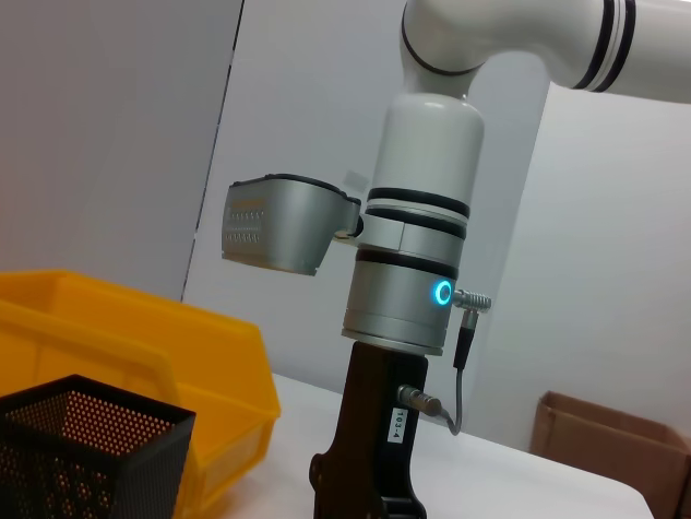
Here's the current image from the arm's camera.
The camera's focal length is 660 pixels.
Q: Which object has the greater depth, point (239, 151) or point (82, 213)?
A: point (239, 151)
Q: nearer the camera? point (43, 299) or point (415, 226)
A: point (415, 226)
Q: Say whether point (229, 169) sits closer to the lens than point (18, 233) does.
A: no
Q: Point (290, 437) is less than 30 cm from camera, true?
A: no
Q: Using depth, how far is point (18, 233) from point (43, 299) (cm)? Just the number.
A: 7.9
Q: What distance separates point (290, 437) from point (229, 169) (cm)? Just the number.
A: 39.8
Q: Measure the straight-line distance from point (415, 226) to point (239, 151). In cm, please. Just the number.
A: 53.5
